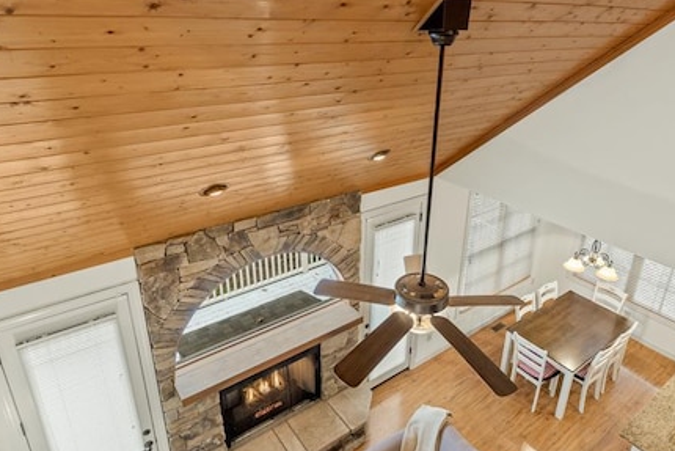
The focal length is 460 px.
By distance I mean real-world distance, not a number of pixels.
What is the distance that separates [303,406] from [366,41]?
398 centimetres

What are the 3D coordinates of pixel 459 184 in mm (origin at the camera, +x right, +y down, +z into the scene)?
(1274, -432, 4729)

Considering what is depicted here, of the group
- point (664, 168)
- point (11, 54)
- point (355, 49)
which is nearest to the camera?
point (11, 54)

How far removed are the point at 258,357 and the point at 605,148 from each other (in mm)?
3293

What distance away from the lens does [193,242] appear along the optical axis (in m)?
3.48

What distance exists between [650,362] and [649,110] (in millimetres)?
4423

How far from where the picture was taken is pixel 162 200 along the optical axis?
2.75m

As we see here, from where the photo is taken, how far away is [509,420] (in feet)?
16.7

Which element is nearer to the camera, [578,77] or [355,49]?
[355,49]

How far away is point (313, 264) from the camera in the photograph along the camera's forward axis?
16.6 feet

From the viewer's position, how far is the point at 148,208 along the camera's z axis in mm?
2787

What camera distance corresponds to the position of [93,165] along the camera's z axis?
6.96 feet

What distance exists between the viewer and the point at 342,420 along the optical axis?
4.71m

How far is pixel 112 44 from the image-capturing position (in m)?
1.44

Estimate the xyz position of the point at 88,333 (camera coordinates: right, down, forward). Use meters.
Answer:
(-1.74, 0.75, 3.35)

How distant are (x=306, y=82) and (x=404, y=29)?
50 cm

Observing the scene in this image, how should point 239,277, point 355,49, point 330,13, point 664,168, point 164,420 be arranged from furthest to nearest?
point 239,277 → point 164,420 → point 664,168 → point 355,49 → point 330,13

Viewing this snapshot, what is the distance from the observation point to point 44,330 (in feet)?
10.5

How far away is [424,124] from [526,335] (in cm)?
321

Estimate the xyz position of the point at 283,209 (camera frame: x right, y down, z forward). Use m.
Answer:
(-0.45, -0.14, 3.87)

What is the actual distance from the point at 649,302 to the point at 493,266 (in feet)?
7.07

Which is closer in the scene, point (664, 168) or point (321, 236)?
point (664, 168)

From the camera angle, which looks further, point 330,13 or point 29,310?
point 29,310
